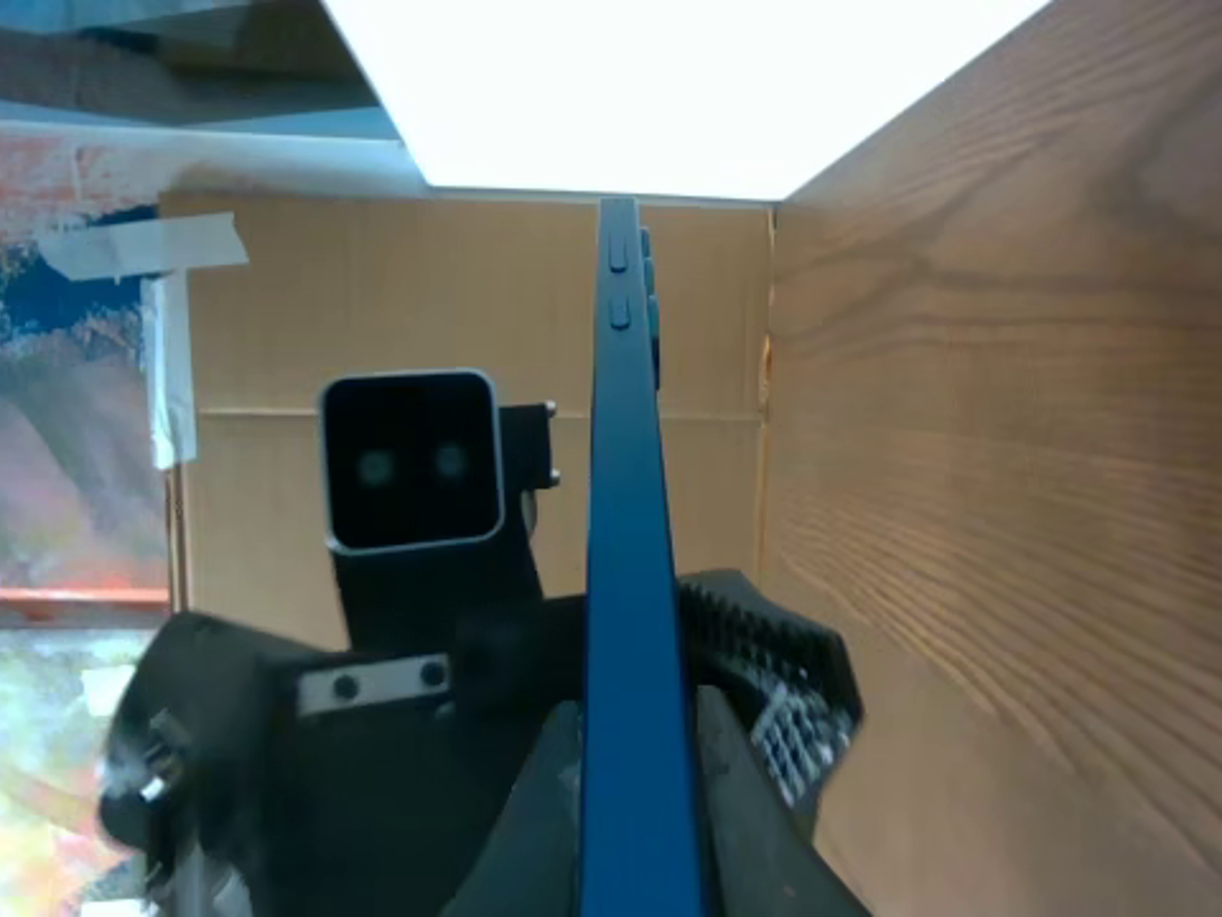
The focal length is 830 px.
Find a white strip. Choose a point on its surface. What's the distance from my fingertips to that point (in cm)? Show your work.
Where the fingertips would meet: at (608, 758), depth ≈ 9.5 cm
White strip: at (151, 245), depth ≈ 78.9 cm
Forward = object depth − fingertip depth = 78.9 − 9.5 = 69.4 cm
Right of the fingertips ≈ -44.1 cm
Down from the fingertips ≈ -23.5 cm
Distance = √(forward² + right² + down²) = √(69.4² + (-44.1)² + (-23.5)²) = 85.5 cm
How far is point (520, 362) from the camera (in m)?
0.824
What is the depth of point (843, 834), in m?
0.625
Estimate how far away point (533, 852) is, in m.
0.062
